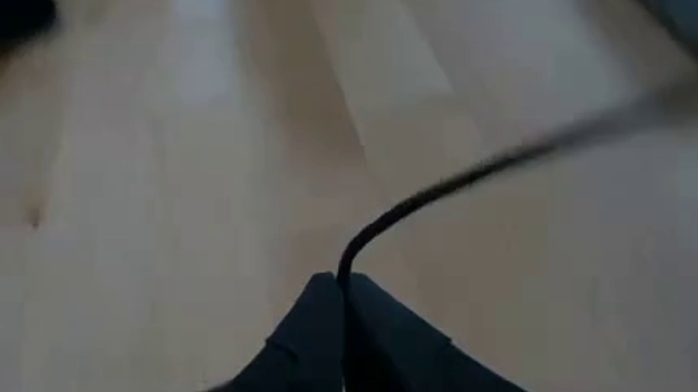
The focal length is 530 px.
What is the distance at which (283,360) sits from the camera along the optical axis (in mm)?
68

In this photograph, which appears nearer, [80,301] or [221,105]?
[80,301]

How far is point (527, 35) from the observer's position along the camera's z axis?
0.238 metres

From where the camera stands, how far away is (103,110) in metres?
0.243

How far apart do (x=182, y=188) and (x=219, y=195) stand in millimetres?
17

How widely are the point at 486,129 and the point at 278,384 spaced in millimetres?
161

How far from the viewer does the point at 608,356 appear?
0.144 m

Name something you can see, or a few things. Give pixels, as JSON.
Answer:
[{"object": "thin cord", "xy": [483, 172]}]

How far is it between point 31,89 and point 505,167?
0.782 ft

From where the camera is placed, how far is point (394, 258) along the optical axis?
171mm

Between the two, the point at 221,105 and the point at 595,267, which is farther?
the point at 221,105

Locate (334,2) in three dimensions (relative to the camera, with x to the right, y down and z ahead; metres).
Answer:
(-0.009, -0.100, 0.276)

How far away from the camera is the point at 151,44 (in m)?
0.275

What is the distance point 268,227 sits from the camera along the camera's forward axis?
0.185 m

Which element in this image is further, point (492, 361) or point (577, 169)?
point (577, 169)

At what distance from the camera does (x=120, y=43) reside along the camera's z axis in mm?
281

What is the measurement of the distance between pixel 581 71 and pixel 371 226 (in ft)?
0.358

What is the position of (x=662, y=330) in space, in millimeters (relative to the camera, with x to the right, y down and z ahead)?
(82, 36, 147)
